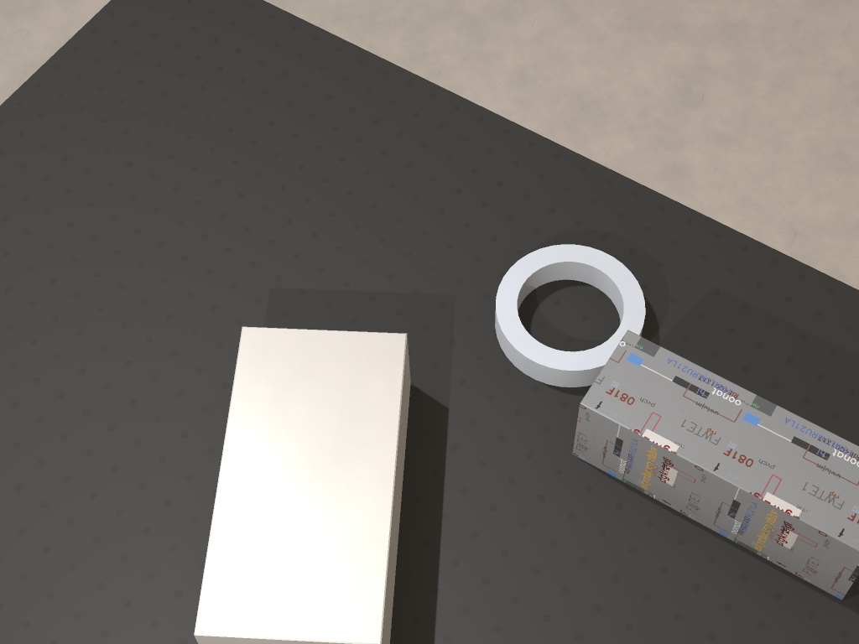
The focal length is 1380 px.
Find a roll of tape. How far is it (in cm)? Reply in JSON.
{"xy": [564, 268], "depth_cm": 101.1}
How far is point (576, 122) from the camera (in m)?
2.140
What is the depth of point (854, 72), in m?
2.179
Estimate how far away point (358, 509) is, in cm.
85.6
